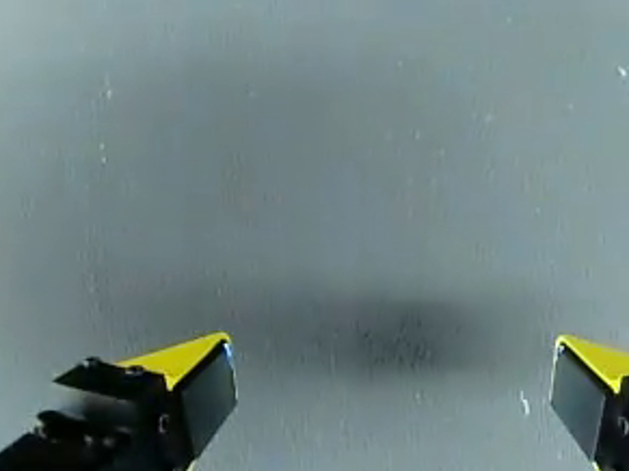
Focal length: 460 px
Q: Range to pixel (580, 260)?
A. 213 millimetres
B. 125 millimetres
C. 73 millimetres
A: B. 125 millimetres
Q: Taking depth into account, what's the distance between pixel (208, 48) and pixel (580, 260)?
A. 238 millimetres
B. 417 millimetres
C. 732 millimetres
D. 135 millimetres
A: D. 135 millimetres
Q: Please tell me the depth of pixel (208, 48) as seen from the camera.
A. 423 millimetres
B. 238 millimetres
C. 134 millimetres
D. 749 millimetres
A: C. 134 millimetres
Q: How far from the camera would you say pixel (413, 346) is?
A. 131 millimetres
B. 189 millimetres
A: A. 131 millimetres
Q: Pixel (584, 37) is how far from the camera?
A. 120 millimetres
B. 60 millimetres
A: A. 120 millimetres
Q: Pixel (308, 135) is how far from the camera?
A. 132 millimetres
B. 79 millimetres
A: A. 132 millimetres
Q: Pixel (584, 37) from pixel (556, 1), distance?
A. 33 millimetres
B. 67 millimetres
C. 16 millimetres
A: C. 16 millimetres
